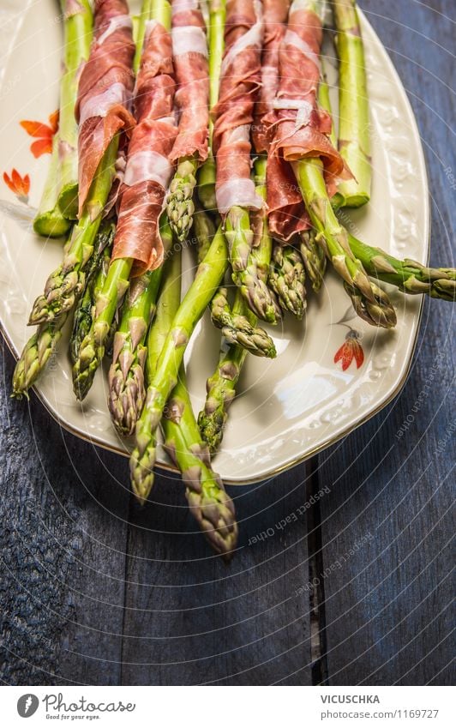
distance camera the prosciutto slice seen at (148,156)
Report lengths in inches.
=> 20.3 inches
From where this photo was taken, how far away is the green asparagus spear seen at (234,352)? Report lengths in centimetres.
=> 49.0 centimetres
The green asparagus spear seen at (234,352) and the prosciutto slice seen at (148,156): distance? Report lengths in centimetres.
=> 10.7 centimetres
